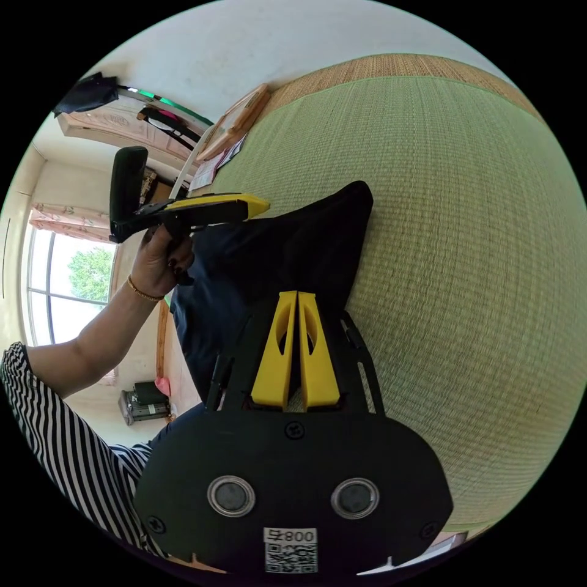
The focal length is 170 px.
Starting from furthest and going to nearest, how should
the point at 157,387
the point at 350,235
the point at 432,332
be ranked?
1. the point at 157,387
2. the point at 350,235
3. the point at 432,332

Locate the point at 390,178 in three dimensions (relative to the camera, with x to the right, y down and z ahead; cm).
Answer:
(12.3, -15.8, 17.0)

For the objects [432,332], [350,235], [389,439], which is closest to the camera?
[389,439]

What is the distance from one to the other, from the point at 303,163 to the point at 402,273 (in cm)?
26.8

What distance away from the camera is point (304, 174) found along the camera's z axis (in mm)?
260

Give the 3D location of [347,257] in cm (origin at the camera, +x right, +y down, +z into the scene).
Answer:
(5.8, -4.9, 18.5)

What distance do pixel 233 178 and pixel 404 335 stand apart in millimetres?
577

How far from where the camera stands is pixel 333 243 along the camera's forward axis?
7.44 inches

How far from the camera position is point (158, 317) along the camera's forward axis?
273.3cm

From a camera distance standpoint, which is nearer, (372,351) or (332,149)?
(372,351)

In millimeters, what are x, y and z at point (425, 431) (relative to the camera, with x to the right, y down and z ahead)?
(137, 138, 118)

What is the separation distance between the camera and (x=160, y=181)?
1.555 metres

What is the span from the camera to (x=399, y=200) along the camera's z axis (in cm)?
16.4

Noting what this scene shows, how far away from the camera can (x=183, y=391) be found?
6.945ft

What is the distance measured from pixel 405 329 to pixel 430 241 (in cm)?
9.7

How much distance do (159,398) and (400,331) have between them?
418.7cm

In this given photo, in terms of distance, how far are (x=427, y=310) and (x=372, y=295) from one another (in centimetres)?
6.1

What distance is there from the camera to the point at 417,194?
150 mm

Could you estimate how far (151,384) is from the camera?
2.600 m

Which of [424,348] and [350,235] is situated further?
[350,235]

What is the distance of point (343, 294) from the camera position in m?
0.186

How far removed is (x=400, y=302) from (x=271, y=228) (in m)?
0.206

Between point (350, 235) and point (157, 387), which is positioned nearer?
point (350, 235)
